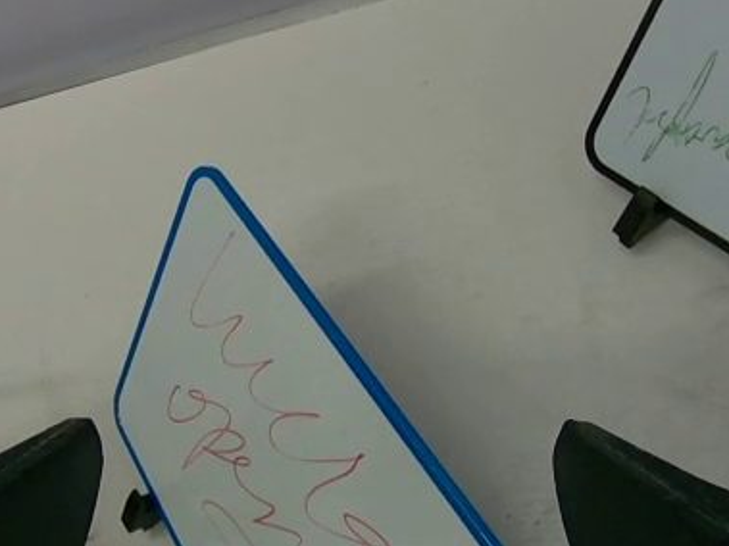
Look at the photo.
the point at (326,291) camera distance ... 0.516 m
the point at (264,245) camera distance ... 0.360 m
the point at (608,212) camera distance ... 0.475 m
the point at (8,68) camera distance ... 0.756 m
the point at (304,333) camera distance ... 0.339 m
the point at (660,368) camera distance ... 0.425 m
